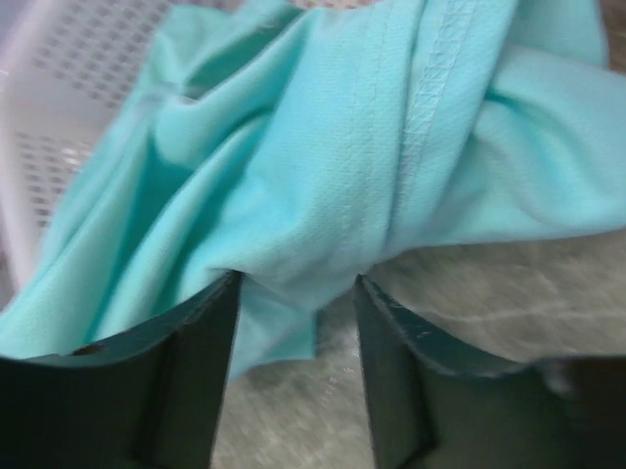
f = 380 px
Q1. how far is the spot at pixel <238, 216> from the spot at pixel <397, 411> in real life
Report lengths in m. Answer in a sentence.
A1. A string stretched from the spot at pixel <397, 411> to the spot at pixel <238, 216> would measure 0.086 meters.

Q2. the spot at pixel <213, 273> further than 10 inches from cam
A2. No.

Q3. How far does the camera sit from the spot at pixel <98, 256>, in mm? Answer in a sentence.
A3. The distance between the lens and the spot at pixel <98, 256> is 142 millimeters.

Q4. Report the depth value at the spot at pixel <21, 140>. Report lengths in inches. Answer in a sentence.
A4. The spot at pixel <21, 140> is at a depth of 11.0 inches.

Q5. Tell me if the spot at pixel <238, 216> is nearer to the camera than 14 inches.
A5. Yes.

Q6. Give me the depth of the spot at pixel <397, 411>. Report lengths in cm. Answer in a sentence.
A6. The spot at pixel <397, 411> sits 8.6 centimeters from the camera.

